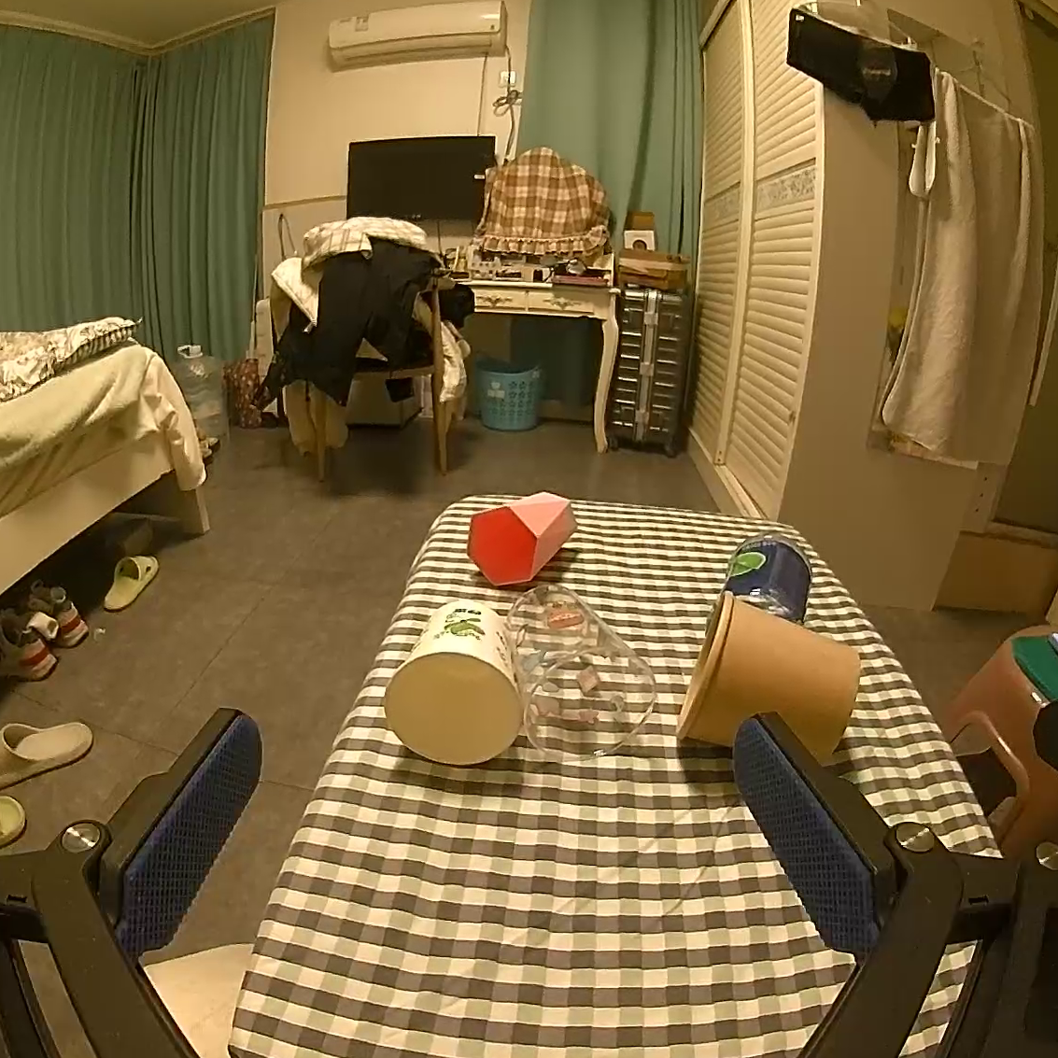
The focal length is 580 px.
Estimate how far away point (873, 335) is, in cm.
104.1
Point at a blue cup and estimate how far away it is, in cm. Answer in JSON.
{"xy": [770, 570], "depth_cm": 36.2}
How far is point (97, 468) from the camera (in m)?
1.110
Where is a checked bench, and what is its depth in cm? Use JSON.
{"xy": [575, 922], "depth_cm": 20.9}
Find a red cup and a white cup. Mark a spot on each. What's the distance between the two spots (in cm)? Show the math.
Red cup: at (524, 536), depth ≈ 43.5 cm
White cup: at (458, 683), depth ≈ 27.5 cm
Difference in the image plane ≈ 8.6 cm
Depth difference = 43.5 − 27.5 = 16.0 cm
Total distance = √(difference in the image plane² + depth difference²) = √(8.6² + 16.0²) = 18.2 cm
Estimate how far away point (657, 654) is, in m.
0.386
